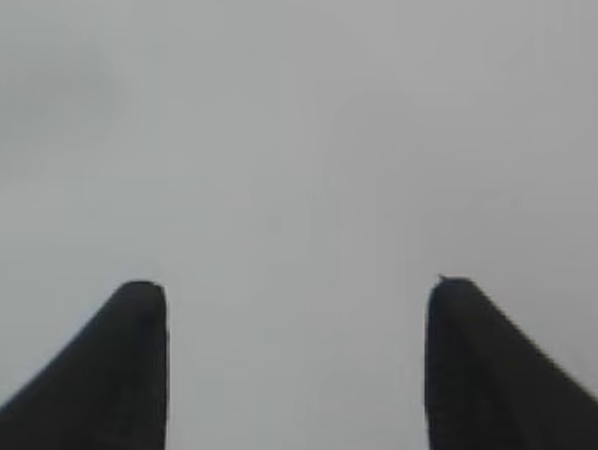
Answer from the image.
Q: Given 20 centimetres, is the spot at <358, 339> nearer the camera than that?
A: no
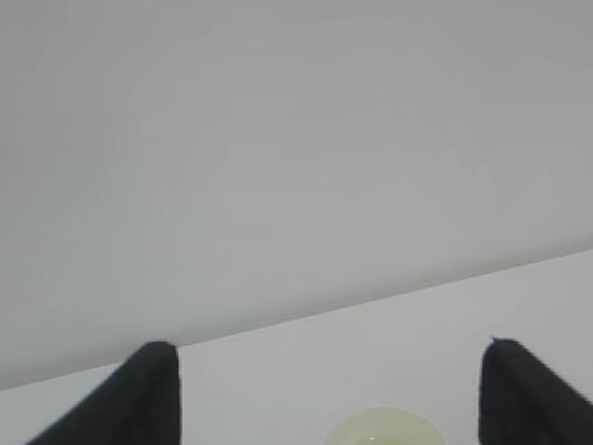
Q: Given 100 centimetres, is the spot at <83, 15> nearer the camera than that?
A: yes
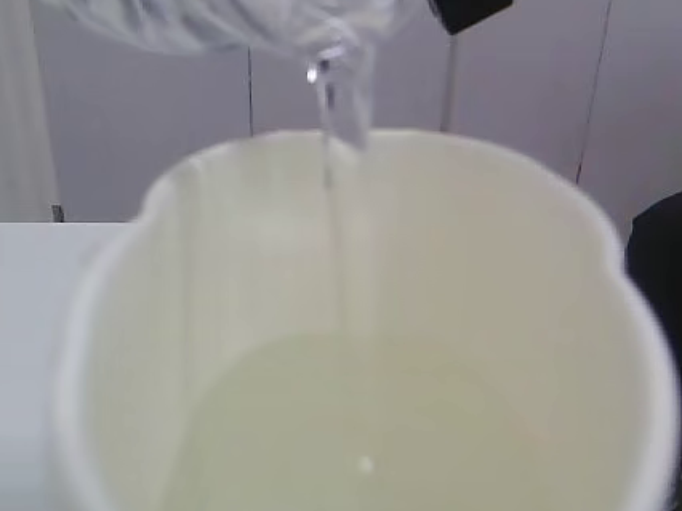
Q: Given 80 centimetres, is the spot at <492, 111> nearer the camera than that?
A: no
